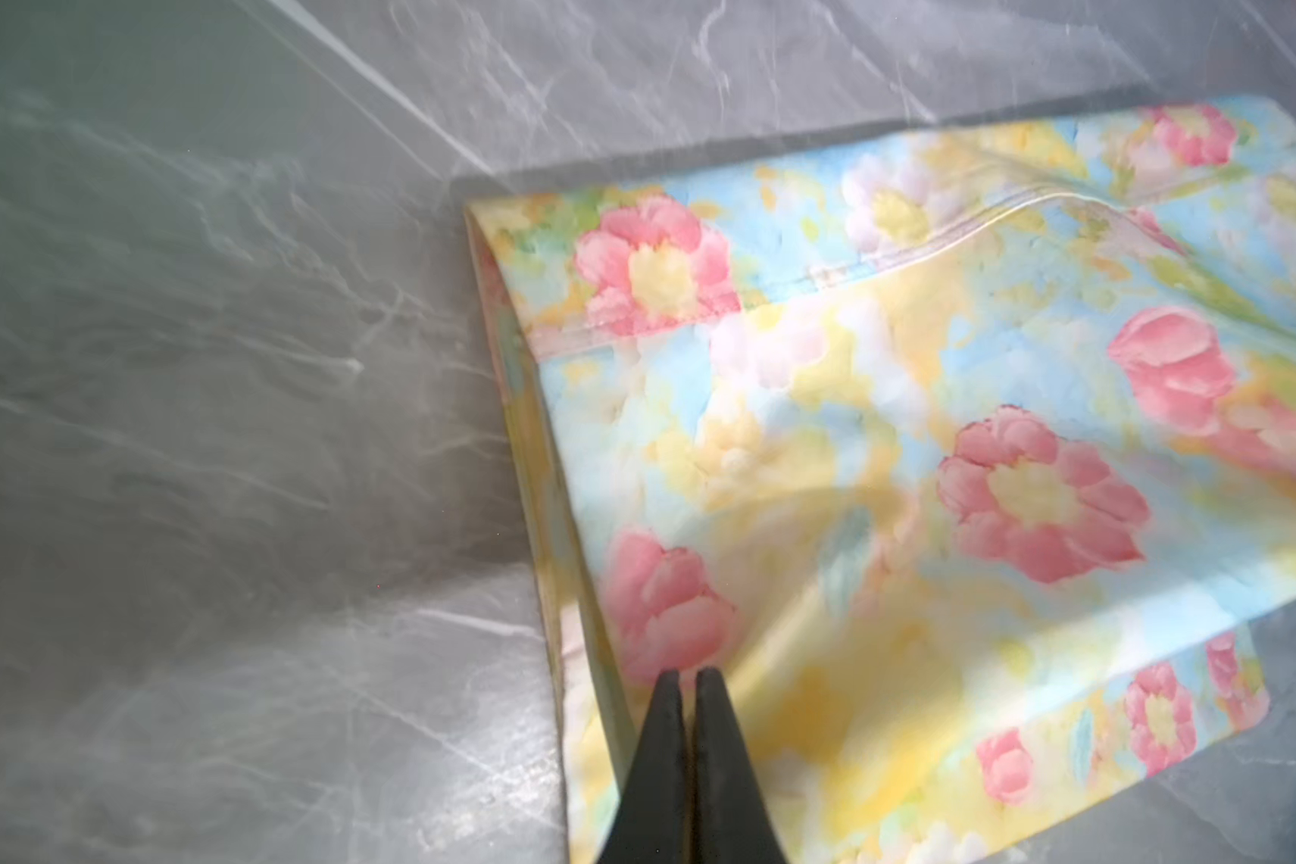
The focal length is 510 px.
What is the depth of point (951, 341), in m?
0.17
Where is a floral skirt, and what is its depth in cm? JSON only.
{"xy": [959, 412], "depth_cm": 16.1}
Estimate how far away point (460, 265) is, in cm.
15.1
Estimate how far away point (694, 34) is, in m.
0.18
